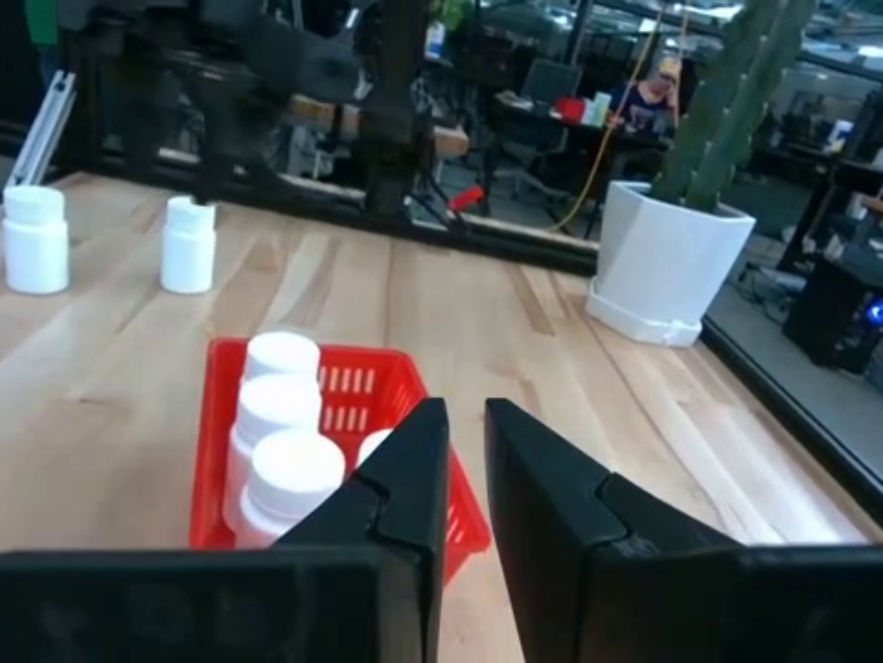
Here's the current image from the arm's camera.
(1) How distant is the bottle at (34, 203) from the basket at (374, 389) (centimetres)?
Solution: approx. 27.9 cm
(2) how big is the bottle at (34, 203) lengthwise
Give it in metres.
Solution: approx. 0.077 m
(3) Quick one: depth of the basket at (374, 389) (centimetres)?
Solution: approx. 35.9 cm
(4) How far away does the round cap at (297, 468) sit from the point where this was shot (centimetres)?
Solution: approx. 22.7 cm
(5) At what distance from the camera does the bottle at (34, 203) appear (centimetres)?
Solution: approx. 41.5 cm
